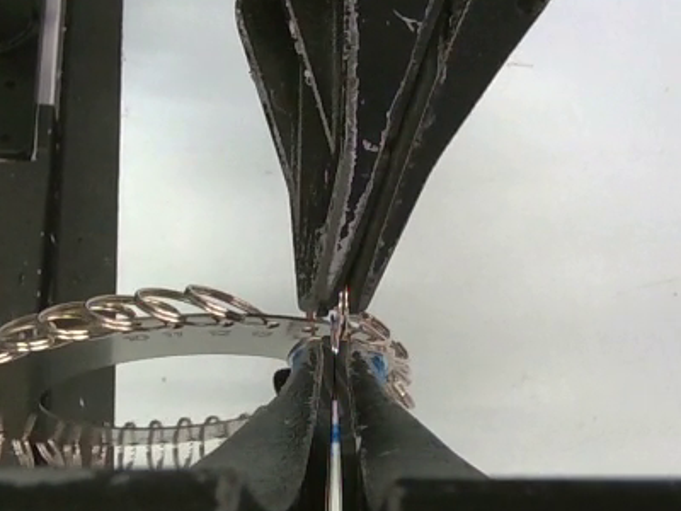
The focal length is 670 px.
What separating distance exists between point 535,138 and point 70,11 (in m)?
0.363

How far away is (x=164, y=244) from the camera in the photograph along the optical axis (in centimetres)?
41.7

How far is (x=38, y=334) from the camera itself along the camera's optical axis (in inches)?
6.51

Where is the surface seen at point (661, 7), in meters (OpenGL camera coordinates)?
(0.310, 0.239, -0.646)

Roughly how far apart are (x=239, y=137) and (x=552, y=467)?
302mm

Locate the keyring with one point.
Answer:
(96,322)

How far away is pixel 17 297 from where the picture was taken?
1.233 ft

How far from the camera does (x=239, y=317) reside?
0.555 ft

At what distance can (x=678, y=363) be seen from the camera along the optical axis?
479 mm

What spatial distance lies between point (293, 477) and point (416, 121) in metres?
0.082

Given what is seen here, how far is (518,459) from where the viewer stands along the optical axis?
0.416m

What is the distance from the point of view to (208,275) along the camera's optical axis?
1.361 feet

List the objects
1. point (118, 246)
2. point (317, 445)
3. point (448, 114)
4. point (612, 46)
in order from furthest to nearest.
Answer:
point (612, 46), point (118, 246), point (448, 114), point (317, 445)

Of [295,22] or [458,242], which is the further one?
[458,242]

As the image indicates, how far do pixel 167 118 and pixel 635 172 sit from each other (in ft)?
1.224

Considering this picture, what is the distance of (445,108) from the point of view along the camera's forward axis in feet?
0.436

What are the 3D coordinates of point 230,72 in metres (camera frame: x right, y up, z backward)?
(-0.079, 0.132, -0.485)

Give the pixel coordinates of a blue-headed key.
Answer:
(378, 365)

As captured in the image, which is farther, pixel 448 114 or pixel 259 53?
pixel 259 53
